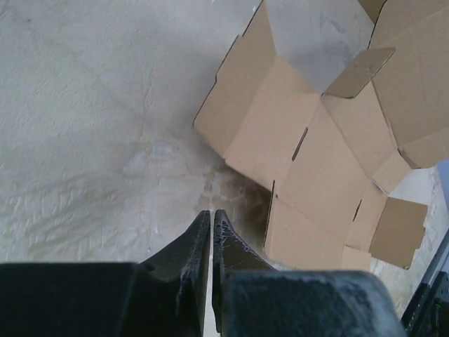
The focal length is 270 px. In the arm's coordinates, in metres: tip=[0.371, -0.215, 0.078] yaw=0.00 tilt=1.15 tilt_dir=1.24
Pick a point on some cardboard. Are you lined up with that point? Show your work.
Cardboard: pixel (325, 152)
Where the gripper would land if lowered vertically: (164, 220)
Offset right in the image ≈ 0.134 m
Offset up in the image ≈ 0.062 m
Image right, in the arm's axes = (cos(yaw), sin(yaw)) = (cos(0.00), sin(0.00)) = (1.000, 0.000)
Image up, in the arm's axes = (-sin(yaw), cos(yaw)) = (0.000, 1.000)
Move = offset right × image right + offset up × image up = 0.134 × (1.000, 0.000) + 0.062 × (0.000, 1.000) = (0.134, 0.062) m
Goal = tip + move = (0.371, -0.215) + (0.134, 0.062) = (0.505, -0.153) m
Distance to move = √(0.134² + 0.062²) = 0.148 m
Lined up (within 0.02 m)? 0.148 ≥ 0.02, so no
